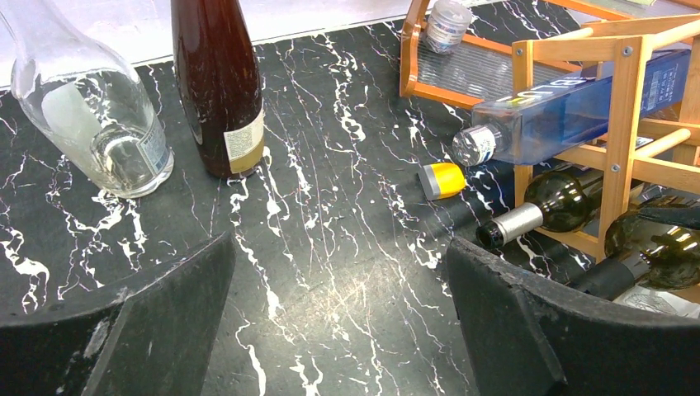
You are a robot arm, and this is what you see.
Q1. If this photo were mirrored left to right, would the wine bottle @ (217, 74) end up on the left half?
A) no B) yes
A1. A) no

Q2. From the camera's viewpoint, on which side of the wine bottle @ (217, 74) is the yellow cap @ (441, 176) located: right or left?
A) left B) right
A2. B) right

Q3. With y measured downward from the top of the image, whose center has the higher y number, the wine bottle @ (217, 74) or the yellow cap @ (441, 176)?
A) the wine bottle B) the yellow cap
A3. B) the yellow cap

